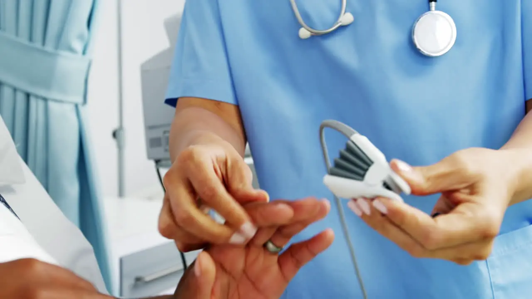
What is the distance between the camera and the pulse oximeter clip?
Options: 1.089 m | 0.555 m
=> 0.555 m
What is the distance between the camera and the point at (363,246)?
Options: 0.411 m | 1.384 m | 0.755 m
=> 0.755 m
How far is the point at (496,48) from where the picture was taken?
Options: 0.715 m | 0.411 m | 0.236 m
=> 0.715 m
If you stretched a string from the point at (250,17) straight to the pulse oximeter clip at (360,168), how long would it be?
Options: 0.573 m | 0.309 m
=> 0.309 m
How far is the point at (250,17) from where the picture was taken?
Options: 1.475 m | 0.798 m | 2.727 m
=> 0.798 m
